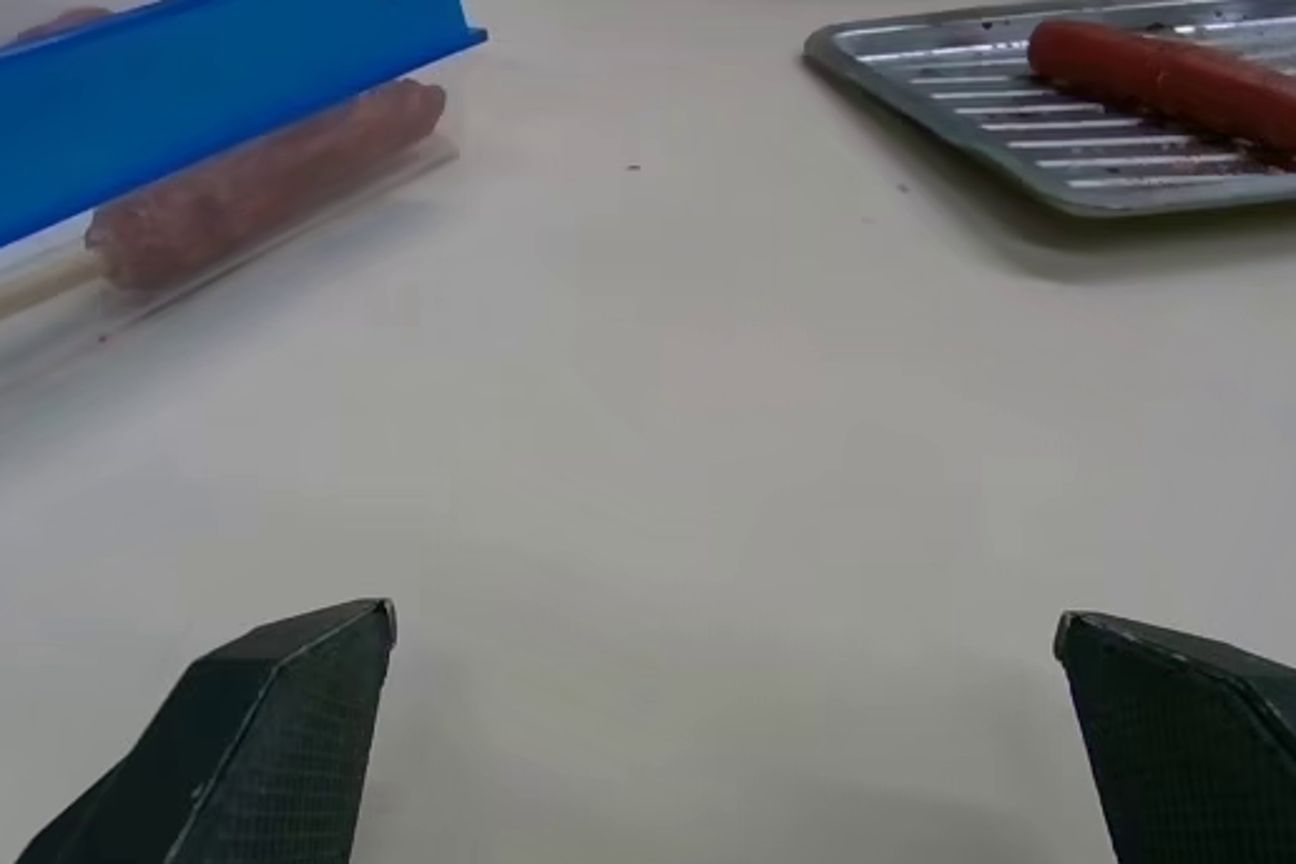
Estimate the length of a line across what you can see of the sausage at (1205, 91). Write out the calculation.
Real size ≈ 1.9 cm
Edges: (1195, 125), (1218, 50)
Size in pixels = √((1218 − 1195)² + (125 − 50)²) = 78 px
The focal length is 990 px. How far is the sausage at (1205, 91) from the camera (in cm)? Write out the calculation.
Depth = focal length × real size / size in pixels = 990 × 1.9 / 78 = 24.1 cm
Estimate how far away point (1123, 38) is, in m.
0.274
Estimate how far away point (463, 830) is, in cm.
10.5
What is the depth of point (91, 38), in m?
0.153
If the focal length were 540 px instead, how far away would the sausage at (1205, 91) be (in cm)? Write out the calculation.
Depth = focal length × real size / size in pixels = 540 × 1.9 / 78 = 13.2 cm
